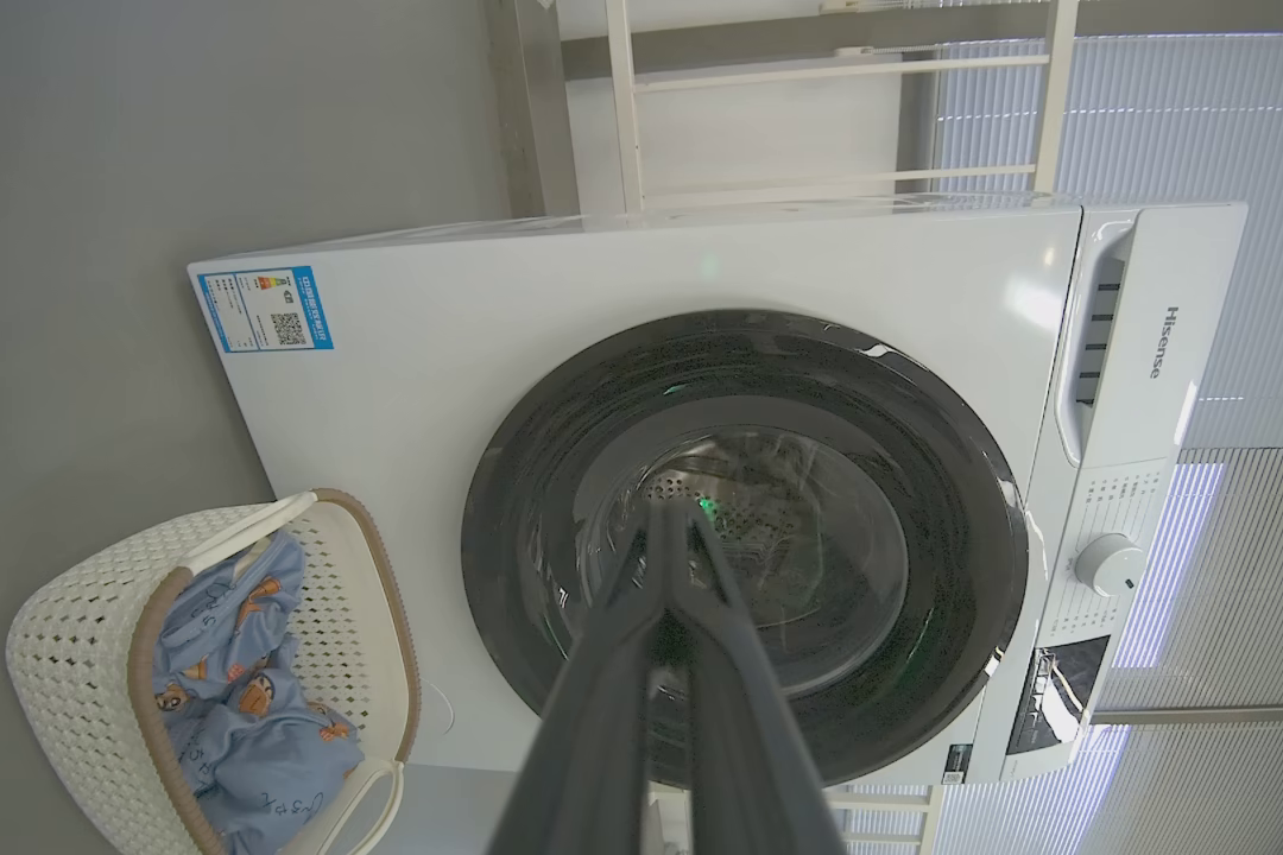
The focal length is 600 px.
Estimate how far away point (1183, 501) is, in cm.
121.9
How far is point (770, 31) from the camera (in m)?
0.981
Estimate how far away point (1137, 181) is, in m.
0.993
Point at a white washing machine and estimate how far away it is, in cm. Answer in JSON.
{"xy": [892, 372], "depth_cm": 39.9}
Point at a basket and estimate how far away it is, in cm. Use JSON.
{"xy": [84, 631], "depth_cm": 33.5}
